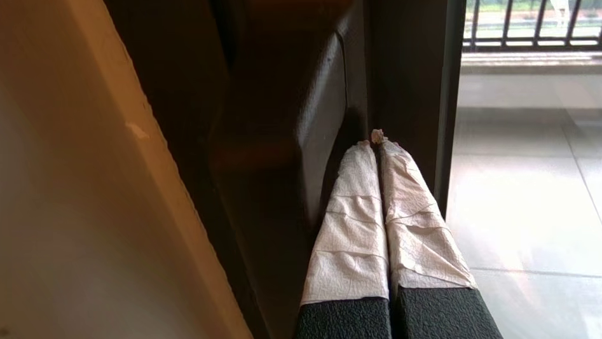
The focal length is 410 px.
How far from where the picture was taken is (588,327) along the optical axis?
3.431 feet

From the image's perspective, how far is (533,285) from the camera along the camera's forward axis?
3.819 feet

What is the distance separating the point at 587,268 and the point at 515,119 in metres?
0.760

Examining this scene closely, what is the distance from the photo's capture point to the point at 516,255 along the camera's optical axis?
1.253 meters

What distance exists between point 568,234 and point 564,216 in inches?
3.17

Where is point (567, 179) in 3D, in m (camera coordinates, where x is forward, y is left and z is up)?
(1.444, -0.994, -0.037)

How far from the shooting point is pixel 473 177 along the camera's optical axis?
154.5cm

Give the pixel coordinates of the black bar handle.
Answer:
[319, 130]

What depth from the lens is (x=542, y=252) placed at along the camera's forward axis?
4.076 feet

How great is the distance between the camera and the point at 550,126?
5.422 ft

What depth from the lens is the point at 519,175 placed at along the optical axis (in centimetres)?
150.6

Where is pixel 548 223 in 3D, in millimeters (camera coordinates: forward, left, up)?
(1324, -845, -184)

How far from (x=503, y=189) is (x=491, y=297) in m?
0.472

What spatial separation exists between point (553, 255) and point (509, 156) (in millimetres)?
485

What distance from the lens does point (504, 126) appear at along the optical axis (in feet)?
5.626
